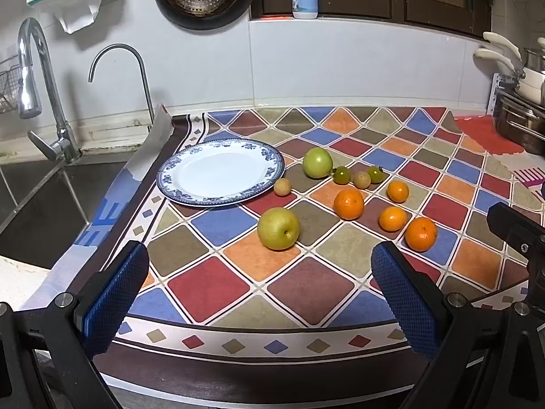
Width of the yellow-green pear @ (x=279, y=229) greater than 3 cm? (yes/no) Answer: Yes
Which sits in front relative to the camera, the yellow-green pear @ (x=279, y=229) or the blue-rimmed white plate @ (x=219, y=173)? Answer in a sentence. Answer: The yellow-green pear is closest.
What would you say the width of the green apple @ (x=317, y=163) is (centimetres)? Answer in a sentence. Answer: I'd say 4.9 cm.
